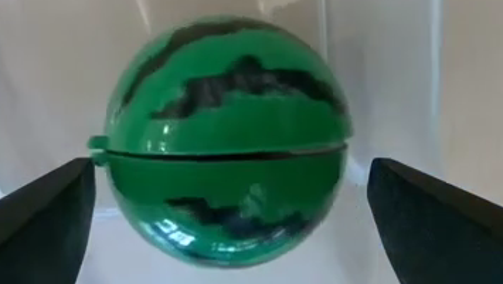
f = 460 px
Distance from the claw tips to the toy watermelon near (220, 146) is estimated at 2.0 cm.
